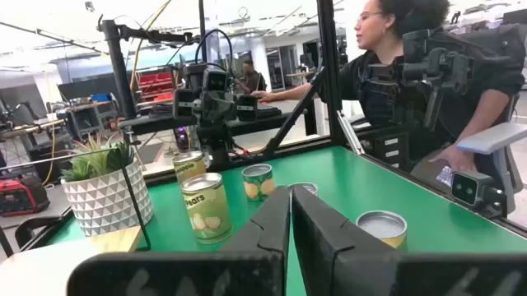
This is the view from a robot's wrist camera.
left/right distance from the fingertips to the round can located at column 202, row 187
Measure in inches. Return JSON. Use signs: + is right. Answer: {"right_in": -4.2}
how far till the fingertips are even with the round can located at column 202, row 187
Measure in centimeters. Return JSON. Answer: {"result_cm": 26.4}
